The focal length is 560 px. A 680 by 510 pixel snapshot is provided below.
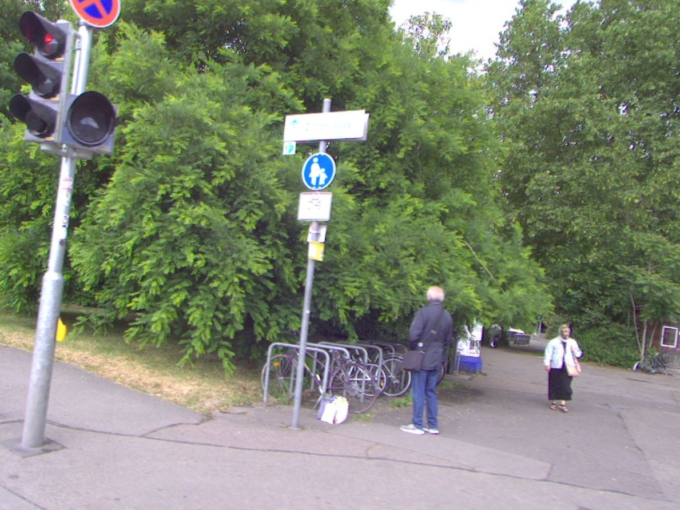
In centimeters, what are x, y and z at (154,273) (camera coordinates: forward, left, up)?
(761, 257, -24)

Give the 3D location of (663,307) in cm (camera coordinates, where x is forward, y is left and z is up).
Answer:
(2242, -1198, -196)

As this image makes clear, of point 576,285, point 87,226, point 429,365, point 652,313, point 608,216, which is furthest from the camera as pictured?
point 608,216

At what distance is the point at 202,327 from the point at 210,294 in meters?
0.46

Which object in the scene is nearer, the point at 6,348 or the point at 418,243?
the point at 6,348

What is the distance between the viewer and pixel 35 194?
9.47m

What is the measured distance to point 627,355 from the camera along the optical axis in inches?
930

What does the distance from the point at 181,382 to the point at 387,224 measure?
4.17m

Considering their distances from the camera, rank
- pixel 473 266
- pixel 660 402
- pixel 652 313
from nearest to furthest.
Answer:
pixel 473 266, pixel 660 402, pixel 652 313

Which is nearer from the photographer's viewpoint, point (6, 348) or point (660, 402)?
point (6, 348)

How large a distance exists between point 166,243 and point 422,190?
223 inches

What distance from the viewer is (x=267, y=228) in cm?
807

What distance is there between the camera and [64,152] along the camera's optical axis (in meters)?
4.41

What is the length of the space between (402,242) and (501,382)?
7.41 meters

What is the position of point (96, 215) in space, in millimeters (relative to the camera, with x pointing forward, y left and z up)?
(9392, 4189, 655)

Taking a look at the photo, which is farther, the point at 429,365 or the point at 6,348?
the point at 6,348

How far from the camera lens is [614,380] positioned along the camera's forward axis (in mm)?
19868

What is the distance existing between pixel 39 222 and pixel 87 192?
1003 millimetres

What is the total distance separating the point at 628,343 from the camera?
23993 millimetres

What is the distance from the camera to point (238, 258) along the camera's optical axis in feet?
24.3

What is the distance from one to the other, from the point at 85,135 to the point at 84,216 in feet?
19.6

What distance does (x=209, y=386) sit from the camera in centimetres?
761

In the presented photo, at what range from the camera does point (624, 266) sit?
23.3 metres
